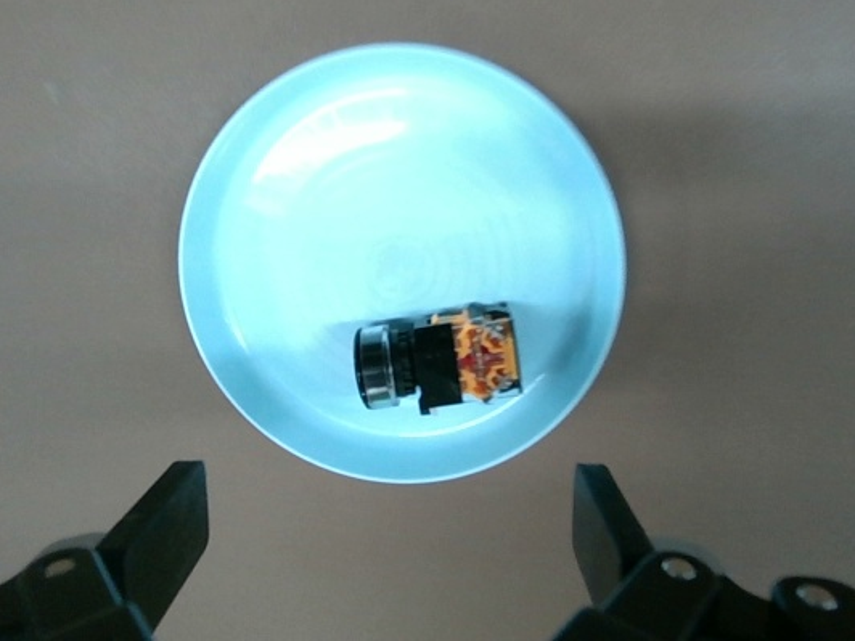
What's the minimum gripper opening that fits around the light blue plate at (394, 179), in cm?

That'd be about 18.4 cm.

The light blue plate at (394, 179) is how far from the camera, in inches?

10.4 in or so.

